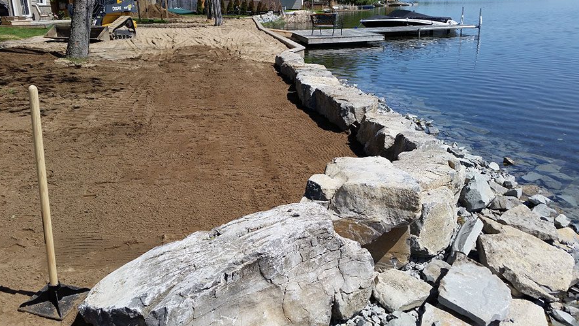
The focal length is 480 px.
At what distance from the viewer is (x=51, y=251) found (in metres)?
3.52

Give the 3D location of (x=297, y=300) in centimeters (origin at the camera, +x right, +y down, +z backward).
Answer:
(6, 100, -349)

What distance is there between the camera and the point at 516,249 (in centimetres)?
474

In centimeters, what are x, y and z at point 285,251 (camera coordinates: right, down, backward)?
(-3, 63, -340)

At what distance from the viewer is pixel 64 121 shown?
7915 mm

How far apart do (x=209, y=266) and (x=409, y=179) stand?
2.08 metres

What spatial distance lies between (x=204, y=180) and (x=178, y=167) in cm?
57

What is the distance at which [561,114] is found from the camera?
36.0 feet

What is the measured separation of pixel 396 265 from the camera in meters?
4.59

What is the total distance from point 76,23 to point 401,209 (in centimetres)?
1252

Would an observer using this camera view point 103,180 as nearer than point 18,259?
No

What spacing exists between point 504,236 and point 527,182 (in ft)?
10.3

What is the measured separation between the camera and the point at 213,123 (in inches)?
322

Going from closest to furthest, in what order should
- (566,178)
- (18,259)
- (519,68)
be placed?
(18,259) → (566,178) → (519,68)

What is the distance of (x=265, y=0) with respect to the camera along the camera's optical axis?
178ft

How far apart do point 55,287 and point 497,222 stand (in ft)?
15.0

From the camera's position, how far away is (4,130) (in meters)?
7.33

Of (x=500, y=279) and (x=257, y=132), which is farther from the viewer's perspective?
(x=257, y=132)

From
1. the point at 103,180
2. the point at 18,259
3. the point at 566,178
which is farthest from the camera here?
the point at 566,178

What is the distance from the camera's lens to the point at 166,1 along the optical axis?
42172 mm

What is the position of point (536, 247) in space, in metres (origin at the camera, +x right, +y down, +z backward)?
(2.48, 0.85, -4.82)

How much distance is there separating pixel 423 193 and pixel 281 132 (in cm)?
361

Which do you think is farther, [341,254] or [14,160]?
[14,160]
